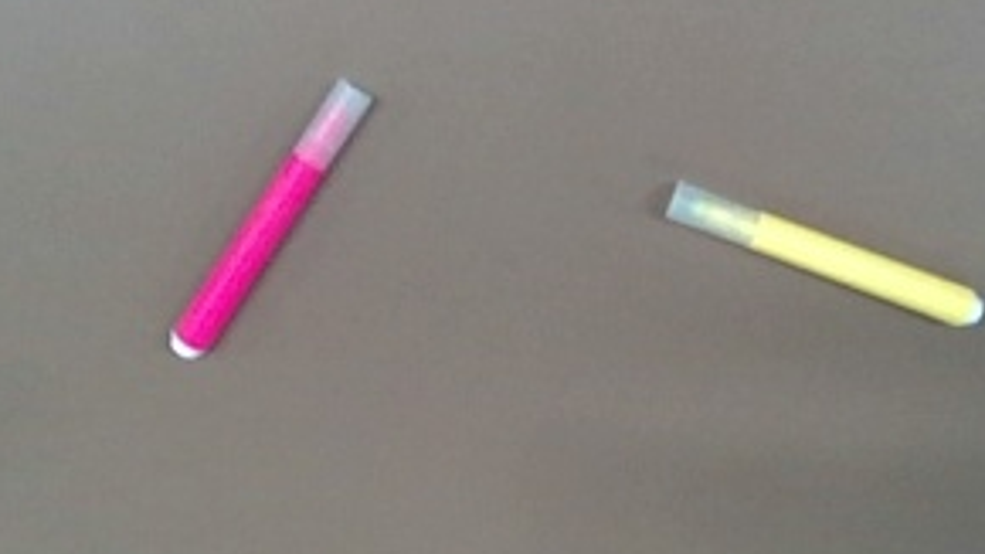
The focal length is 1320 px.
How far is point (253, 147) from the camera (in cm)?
54.2
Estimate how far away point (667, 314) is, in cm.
54.2
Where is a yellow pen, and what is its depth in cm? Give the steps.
Location: (911, 290)
Edges: (670, 199), (982, 315)
Size in pixels = sqrt((982 - 670)^2 + (315 - 199)^2) = 333 px
Actual size ≈ 13.5 cm
Distance = focal length * actual size / size in pixels = 1320 * 13.5 / 333 = 53.5 cm
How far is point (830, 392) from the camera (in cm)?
54.3
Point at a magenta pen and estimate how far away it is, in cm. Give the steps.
Location: (300, 175)
Edges: (180, 356), (357, 90)
Size in pixels = sqrt((357 - 180)^2 + (356 - 90)^2) = 320 px
Actual size ≈ 13.2 cm
Distance = focal length * actual size / size in pixels = 1320 * 13.2 / 320 = 54.5 cm
